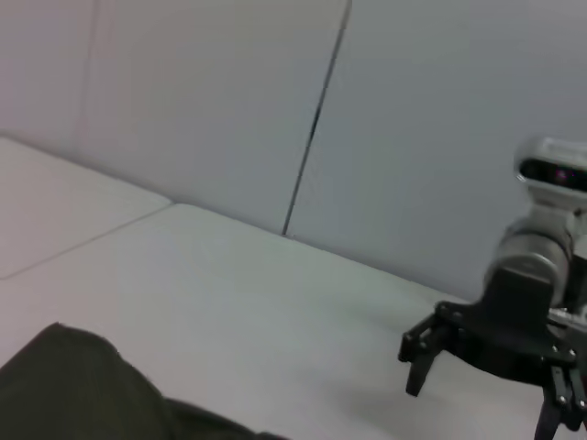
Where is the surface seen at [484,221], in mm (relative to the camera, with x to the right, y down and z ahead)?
(283, -3, 806)

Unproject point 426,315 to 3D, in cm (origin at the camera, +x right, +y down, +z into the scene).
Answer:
(18.1, 12.1, 73.2)

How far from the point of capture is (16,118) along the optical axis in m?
0.967

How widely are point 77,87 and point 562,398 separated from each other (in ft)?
2.731

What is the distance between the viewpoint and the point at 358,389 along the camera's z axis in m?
0.534

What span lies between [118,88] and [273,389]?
60.0cm

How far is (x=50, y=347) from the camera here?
1.550ft

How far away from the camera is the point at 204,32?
840mm

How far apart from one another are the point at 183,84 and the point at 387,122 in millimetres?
319

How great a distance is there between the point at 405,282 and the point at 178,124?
1.412 feet

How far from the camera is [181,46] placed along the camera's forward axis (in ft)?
2.804

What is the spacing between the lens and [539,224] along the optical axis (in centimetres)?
45.9

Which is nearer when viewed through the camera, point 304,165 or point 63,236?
point 63,236

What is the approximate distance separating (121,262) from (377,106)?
413 millimetres

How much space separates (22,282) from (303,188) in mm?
432

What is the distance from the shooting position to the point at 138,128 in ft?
2.984

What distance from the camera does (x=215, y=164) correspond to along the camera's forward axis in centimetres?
89.0

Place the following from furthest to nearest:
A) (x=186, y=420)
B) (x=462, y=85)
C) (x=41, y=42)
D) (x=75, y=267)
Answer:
(x=41, y=42) → (x=462, y=85) → (x=75, y=267) → (x=186, y=420)

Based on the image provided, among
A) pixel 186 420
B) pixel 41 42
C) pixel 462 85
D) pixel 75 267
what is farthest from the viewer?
pixel 41 42

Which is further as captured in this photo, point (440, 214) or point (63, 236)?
point (440, 214)

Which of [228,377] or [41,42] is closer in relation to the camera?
[228,377]

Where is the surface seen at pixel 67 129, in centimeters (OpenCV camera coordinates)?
(-36.9, -15.8, 94.6)

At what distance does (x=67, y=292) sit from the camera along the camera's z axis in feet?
1.848
